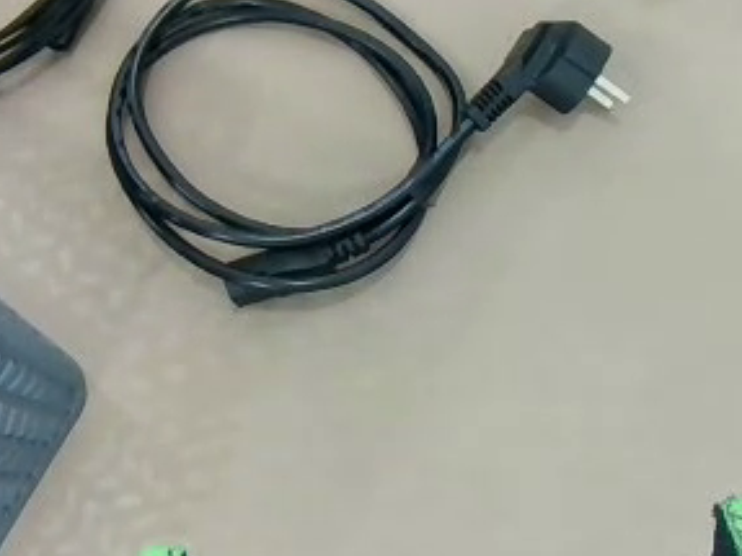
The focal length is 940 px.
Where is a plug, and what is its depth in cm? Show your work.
Location: (557, 60)
Edge pixels: (537, 25), (549, 105)
Size in pixels = sqrt((549 - 537)^2 + (105 - 25)^2) = 81 px
True size: about 3.5 cm
Distance from the camera = focal length * true size / size in pixels = 940 * 3.5 / 81 = 40.6 cm
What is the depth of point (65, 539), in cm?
36.9
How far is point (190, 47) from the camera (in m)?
0.427
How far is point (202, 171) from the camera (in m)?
0.411
